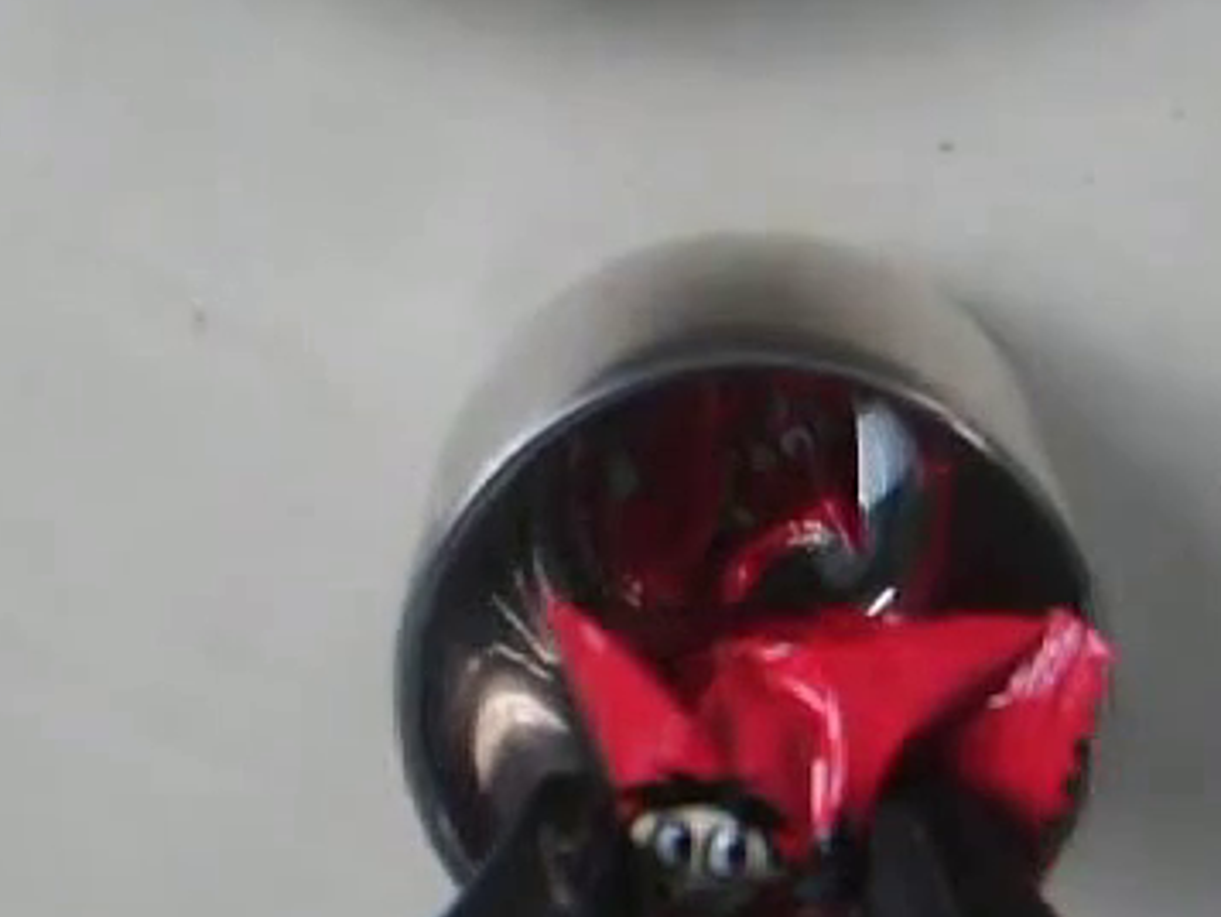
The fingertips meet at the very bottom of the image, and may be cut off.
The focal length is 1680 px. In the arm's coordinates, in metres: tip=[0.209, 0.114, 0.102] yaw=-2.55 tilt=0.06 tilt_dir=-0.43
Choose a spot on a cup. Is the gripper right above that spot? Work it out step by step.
Cup: pixel (702, 313)
Spot straight below the gripper: (770, 441)
Error right in the picture: about -0.007 m
Error up in the picture: about 0.031 m
Picture right, in the arm's axes = (cos(yaw), sin(yaw)) = (cos(-2.55), sin(-2.55)) = (-0.830, -0.558)
Picture up, in the arm's axes = (-sin(yaw), cos(yaw)) = (0.558, -0.830)
Move = error right * picture right + error up * picture up = -0.007 * (-0.830, -0.558) + 0.031 * (0.558, -0.830) = (0.023, -0.022) m
New position = tip + move = (0.209, 0.114) + (0.023, -0.022) = (0.232, 0.092) m
Distance to move = sqrt(0.023^2 + (-0.022)^2) = 0.032 m
Lined up (within 0.02 m)? 0.032 >= 0.02, so no
